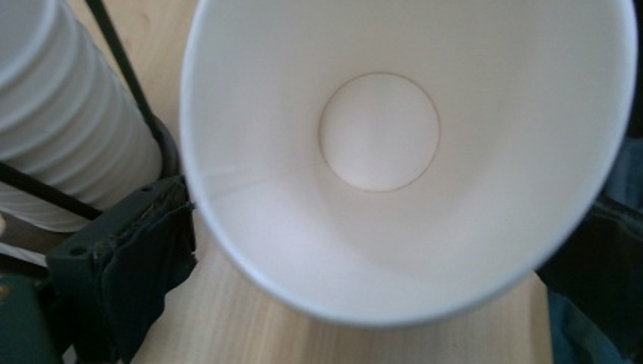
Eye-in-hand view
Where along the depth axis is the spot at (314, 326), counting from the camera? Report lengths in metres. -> 0.197m
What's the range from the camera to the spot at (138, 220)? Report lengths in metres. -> 0.066m
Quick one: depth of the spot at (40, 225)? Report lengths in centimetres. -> 18.3cm
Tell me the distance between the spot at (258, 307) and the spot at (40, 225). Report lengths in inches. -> 5.2in
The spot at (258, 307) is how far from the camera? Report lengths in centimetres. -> 19.8cm
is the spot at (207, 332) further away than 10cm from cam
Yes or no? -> yes
